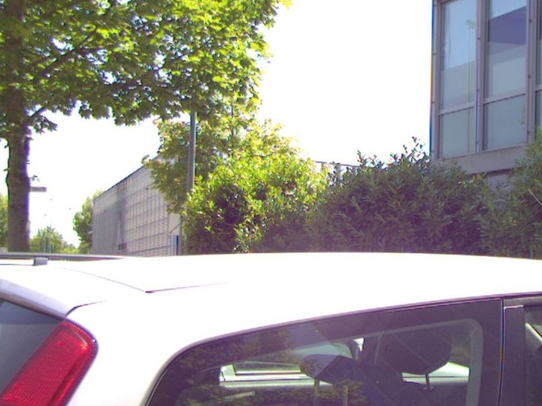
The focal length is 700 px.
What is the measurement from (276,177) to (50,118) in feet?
15.6

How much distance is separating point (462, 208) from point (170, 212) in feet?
42.6

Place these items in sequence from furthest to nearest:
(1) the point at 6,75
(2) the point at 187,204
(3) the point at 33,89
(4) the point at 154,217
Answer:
(4) the point at 154,217, (2) the point at 187,204, (3) the point at 33,89, (1) the point at 6,75

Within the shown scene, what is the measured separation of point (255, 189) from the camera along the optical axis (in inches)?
524

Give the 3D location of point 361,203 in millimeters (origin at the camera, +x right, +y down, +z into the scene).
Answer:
(1250, 8, 9548)

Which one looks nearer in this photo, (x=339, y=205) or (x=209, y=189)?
(x=339, y=205)

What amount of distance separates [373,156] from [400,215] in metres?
1.51

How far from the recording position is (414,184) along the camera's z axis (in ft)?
29.8

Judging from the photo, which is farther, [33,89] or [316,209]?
[33,89]

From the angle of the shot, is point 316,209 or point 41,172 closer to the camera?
point 316,209

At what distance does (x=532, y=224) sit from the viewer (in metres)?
7.57

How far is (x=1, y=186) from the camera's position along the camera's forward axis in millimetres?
9554

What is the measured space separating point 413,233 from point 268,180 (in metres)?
4.93

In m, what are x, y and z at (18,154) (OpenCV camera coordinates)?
(-3.20, -0.57, 9.52)

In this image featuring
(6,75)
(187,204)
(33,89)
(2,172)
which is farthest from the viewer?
(187,204)

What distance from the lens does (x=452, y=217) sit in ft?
30.1

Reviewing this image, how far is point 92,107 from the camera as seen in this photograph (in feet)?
39.6

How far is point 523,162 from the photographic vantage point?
822cm

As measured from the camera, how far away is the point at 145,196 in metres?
52.4

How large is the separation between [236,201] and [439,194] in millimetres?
4853

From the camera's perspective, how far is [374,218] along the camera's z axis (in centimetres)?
922

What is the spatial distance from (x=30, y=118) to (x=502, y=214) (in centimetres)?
624

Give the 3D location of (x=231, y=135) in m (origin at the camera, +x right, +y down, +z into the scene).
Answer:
(-1.17, -1.99, 22.18)
